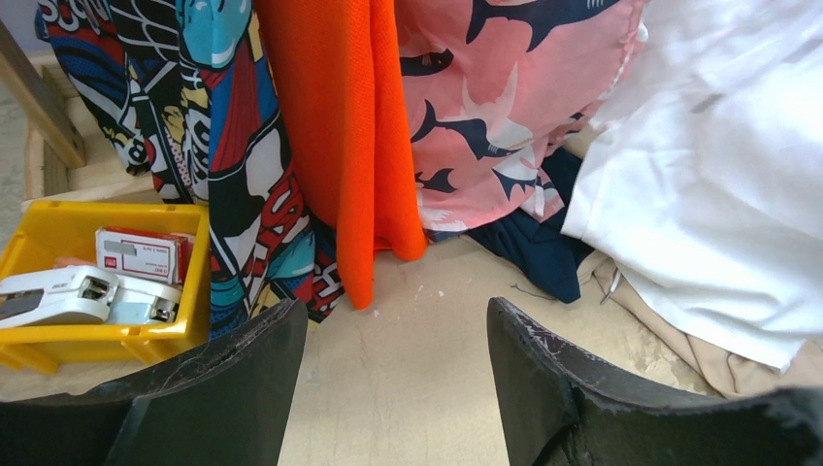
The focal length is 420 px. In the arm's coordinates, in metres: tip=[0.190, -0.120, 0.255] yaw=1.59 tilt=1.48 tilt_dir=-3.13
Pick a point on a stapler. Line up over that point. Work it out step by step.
Stapler: pixel (78, 291)
Going straight down, the gripper lands at: (364, 445)
Gap right in the image ≈ -0.211 m
Gap up in the image ≈ 0.074 m
Image right, in the arm's axes = (cos(yaw), sin(yaw)) = (cos(1.59), sin(1.59)) = (-0.019, 1.000)
Image up, in the arm's axes = (-sin(yaw), cos(yaw)) = (-1.000, -0.019)
Move = gap right × image right + gap up × image up = -0.211 × (-0.019, 1.000) + 0.074 × (-1.000, -0.019) = (-0.070, -0.212) m
New position = tip + move = (0.190, -0.120) + (-0.070, -0.212) = (0.120, -0.332) m
Distance to move = √((-0.070)² + (-0.212)²) = 0.223 m
Lined up before moving (within 0.02 m)? 0.223 ≥ 0.02, so no
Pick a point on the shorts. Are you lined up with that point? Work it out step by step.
Shorts: pixel (717, 175)
Going straight down, the gripper lands at: (364, 445)
Gap right in the image ≈ 0.316 m
Gap up in the image ≈ 0.220 m
Image right, in the arm's axes = (cos(yaw), sin(yaw)) = (cos(1.59), sin(1.59)) = (-0.019, 1.000)
Image up, in the arm's axes = (-sin(yaw), cos(yaw)) = (-1.000, -0.019)
Move = gap right × image right + gap up × image up = 0.316 × (-0.019, 1.000) + 0.220 × (-1.000, -0.019) = (-0.226, 0.312) m
New position = tip + move = (0.190, -0.120) + (-0.226, 0.312) = (-0.036, 0.192) m
Distance to move = √((-0.226)² + 0.312²) = 0.385 m
Lined up (within 0.02 m)? 0.385 ≥ 0.02, so no
